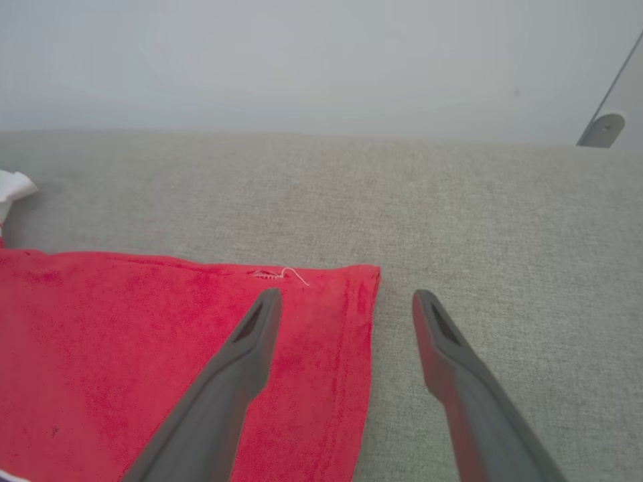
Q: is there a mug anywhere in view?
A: No, there's no mug in view.
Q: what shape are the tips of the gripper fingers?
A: The tips are rounded.
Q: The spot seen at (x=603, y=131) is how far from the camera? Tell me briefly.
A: That's 43.7 centimeters.
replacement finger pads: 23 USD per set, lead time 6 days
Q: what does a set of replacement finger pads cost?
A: 23 USD
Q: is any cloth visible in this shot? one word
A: Yes
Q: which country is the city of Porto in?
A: Portugal
